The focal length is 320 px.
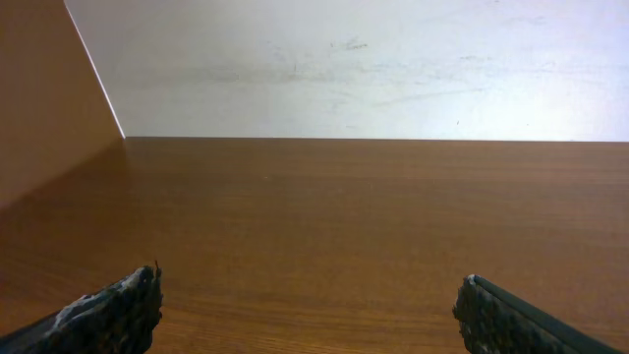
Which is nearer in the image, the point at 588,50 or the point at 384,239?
the point at 384,239

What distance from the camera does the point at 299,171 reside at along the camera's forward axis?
1.730ft

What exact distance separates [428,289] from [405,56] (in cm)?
39.2

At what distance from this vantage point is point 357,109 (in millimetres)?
598

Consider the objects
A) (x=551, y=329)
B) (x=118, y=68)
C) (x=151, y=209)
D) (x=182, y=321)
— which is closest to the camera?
(x=551, y=329)

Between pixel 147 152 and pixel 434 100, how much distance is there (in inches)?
21.87

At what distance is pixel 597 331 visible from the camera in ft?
0.850

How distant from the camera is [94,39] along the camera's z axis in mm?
613

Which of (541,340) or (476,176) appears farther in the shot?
(476,176)

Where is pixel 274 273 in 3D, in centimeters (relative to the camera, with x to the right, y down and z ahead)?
(-4.3, 10.1, 33.6)

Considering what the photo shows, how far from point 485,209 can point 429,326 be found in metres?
0.201

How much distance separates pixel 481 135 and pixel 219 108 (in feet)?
1.655

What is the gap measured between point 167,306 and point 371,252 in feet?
0.708

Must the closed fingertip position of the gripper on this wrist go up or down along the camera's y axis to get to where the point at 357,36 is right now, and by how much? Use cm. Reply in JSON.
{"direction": "up", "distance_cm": 27.1}

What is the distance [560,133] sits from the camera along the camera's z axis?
1.825ft

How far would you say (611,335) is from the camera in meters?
0.256

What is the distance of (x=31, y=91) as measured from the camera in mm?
532

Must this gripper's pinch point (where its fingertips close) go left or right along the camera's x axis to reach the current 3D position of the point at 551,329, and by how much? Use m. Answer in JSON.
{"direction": "right", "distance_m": 0.049}

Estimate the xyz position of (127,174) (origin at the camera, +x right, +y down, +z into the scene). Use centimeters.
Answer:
(-33.0, -0.6, 55.6)

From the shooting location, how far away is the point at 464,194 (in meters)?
0.442

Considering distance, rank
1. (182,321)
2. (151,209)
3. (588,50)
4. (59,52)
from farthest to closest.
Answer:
1. (59,52)
2. (588,50)
3. (151,209)
4. (182,321)

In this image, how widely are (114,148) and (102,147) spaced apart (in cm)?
2.9

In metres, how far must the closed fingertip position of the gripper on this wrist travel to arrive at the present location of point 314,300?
0.225

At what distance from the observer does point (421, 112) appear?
1.904 feet

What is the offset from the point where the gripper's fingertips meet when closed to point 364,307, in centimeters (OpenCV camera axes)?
(4.6, 8.6, 19.9)

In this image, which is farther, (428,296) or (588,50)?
(588,50)

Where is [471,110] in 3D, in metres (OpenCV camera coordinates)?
(0.276, -0.119, 0.563)
